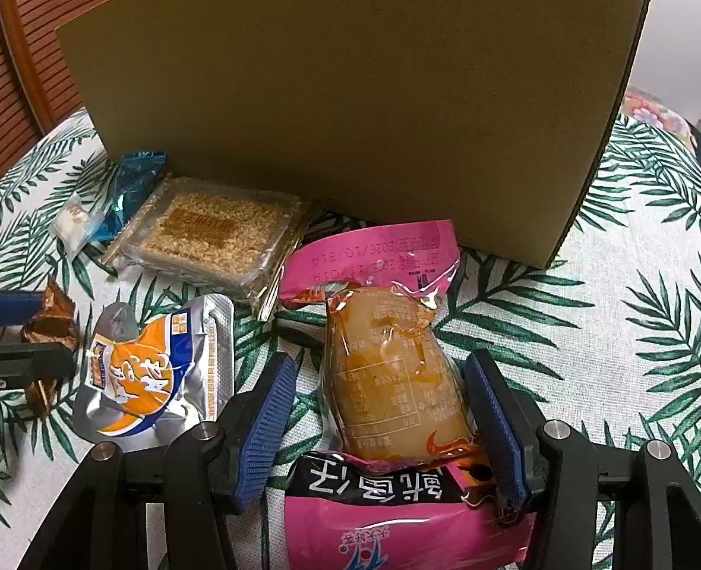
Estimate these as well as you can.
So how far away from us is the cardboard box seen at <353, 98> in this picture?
11.7 cm or so.

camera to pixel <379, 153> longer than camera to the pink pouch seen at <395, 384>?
yes

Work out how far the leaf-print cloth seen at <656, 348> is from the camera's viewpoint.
It's about 11.5 cm away.

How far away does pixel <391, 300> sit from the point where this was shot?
About 10.4 cm.

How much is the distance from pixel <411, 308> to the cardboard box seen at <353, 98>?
Estimated: 7.5 cm.

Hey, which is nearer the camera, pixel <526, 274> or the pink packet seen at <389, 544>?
The nearer one is the pink packet seen at <389, 544>.

